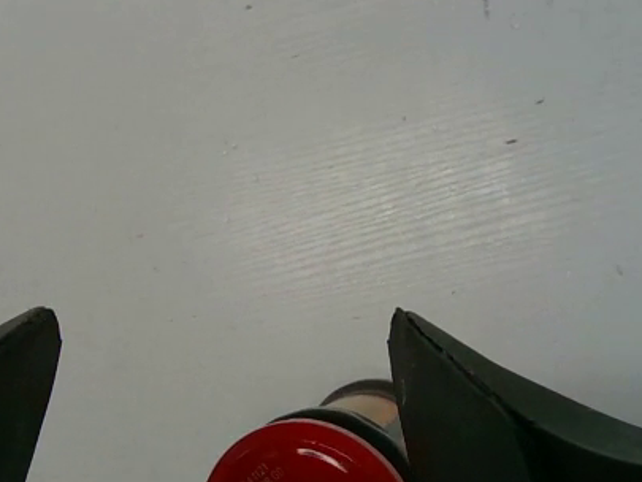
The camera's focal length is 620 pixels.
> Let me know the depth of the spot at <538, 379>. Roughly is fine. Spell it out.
Twenty-nine centimetres.
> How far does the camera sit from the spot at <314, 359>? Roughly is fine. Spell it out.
Thirty-one centimetres.
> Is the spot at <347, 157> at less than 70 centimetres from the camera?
Yes.
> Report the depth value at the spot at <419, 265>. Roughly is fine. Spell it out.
Thirty-one centimetres.
